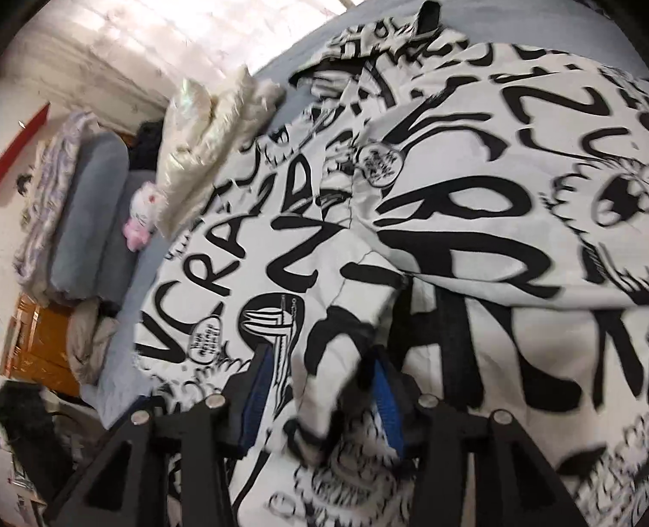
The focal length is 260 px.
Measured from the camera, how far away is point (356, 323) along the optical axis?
0.128 m

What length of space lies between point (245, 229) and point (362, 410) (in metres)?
0.224

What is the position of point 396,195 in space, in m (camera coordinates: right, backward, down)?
(0.055, -0.194, -0.053)

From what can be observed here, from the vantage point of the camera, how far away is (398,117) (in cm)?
23.6

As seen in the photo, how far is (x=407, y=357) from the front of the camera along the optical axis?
13.6 centimetres

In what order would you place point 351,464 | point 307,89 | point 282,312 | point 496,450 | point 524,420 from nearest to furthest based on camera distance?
point 496,450 < point 524,420 < point 351,464 < point 282,312 < point 307,89

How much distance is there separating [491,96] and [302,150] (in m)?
0.226

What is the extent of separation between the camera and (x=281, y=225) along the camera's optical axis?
0.254 m

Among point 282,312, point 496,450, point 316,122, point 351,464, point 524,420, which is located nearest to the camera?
point 496,450

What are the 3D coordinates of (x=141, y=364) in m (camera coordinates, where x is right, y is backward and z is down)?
(-0.211, -0.233, 0.111)

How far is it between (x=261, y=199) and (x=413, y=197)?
19.0 cm

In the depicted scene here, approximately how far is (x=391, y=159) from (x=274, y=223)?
12.8cm

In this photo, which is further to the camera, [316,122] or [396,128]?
[316,122]

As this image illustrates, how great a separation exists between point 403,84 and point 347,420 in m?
0.341

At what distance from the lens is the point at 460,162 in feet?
0.567

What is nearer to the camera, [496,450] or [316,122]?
[496,450]

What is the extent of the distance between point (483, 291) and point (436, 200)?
75mm

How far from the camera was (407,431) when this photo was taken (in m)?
0.064

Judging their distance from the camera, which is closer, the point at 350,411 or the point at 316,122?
the point at 350,411

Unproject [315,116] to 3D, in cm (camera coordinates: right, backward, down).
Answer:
(-1.3, -32.5, -20.3)

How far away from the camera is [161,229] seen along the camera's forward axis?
48.5cm

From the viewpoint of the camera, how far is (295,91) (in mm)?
455

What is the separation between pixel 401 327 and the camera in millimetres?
148
